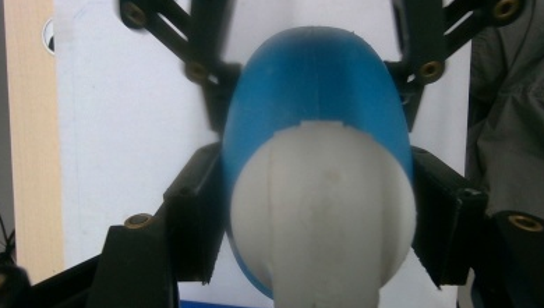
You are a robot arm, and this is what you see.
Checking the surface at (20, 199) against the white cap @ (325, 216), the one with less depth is the white cap @ (325, 216).
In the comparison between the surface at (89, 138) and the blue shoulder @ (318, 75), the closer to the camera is the blue shoulder @ (318, 75).
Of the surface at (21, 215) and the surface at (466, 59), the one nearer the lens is the surface at (466, 59).
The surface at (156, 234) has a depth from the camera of 0.065 meters.
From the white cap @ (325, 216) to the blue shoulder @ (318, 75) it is 0.034 meters.
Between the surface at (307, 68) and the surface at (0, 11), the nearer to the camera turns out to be the surface at (307, 68).
